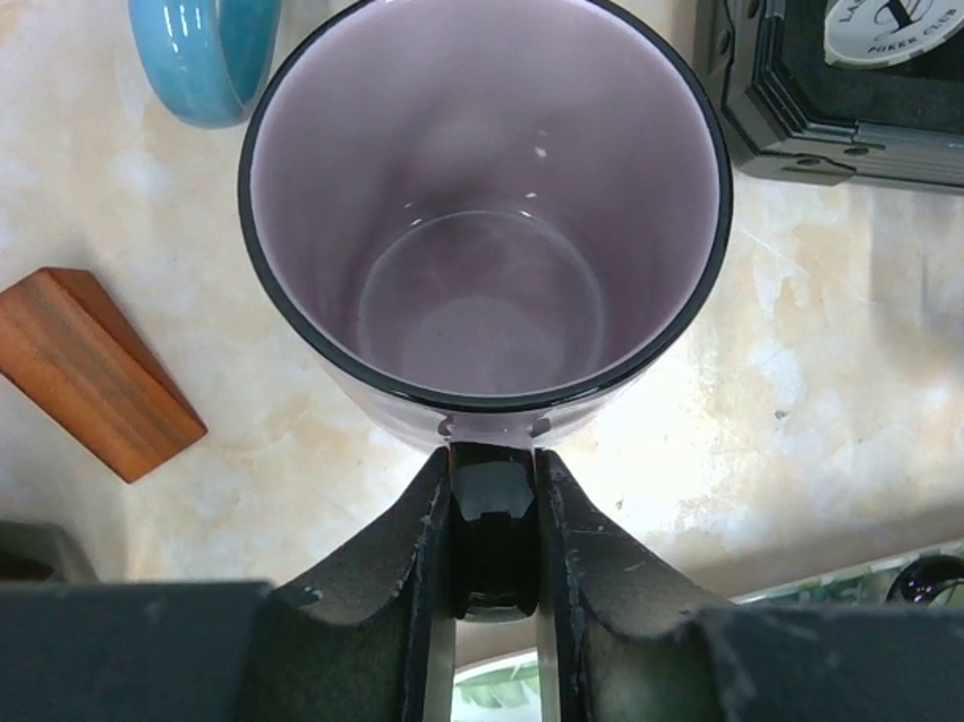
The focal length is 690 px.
- Moving the wood block near [49, 330] horizontally to reach the teal mug near [203, 38]: right or left?
= right
- For the teal mug near [203, 38] to reach the wood block near [49, 330], which depth direction relative to the camera is needed: farther or closer?
= farther
- In this photo, would you say the teal mug near [203, 38] is down or up from the wood block near [49, 330]?
= up
